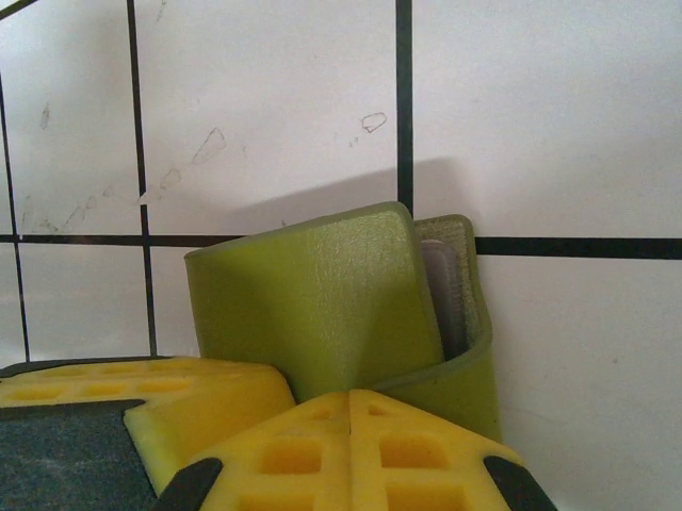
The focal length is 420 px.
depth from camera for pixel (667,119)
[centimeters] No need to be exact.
7 cm
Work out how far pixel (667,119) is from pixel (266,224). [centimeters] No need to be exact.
9 cm
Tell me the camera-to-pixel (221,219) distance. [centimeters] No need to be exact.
12 cm
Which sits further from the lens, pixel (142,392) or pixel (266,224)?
pixel (266,224)
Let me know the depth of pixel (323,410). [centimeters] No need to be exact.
8 cm
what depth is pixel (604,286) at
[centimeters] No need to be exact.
8 cm
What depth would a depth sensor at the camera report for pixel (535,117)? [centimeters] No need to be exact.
8 cm
